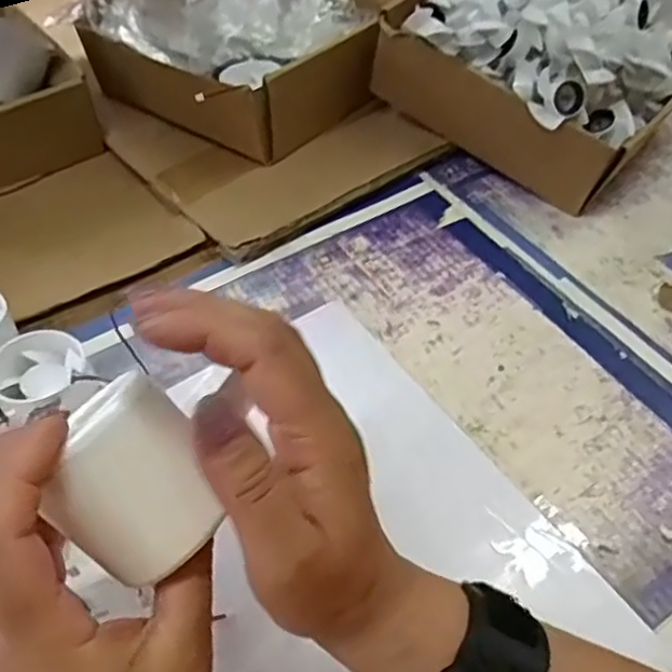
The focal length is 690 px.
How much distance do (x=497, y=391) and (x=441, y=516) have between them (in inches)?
3.60

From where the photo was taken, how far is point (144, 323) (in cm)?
23.0

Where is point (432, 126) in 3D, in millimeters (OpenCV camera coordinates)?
(79, -171, 571)

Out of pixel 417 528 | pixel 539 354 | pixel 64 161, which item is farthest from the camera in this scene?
pixel 64 161

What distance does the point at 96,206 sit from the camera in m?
0.553

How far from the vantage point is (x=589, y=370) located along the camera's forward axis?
1.428 ft

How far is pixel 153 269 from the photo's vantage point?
48.8 cm

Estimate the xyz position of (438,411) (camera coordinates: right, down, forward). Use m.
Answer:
(0.062, 0.046, 0.415)

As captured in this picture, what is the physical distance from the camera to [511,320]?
1.518 ft

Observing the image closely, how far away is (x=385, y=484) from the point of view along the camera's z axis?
1.286ft

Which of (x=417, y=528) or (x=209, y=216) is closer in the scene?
(x=417, y=528)

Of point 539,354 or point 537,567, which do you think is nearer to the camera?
point 537,567

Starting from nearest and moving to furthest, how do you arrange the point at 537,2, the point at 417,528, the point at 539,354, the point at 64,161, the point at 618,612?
the point at 618,612, the point at 417,528, the point at 539,354, the point at 537,2, the point at 64,161

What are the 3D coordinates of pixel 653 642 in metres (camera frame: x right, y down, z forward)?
(0.157, 0.151, 0.329)

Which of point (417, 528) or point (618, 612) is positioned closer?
point (618, 612)

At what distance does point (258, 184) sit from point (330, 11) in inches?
7.42

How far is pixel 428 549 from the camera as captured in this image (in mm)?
370

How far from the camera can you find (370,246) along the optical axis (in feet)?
1.670

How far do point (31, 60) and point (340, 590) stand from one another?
517mm

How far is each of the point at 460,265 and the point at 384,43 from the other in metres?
0.188

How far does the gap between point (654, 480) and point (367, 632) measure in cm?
22.4

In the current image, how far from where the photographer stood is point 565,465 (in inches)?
15.56

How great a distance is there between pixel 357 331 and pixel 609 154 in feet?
0.707
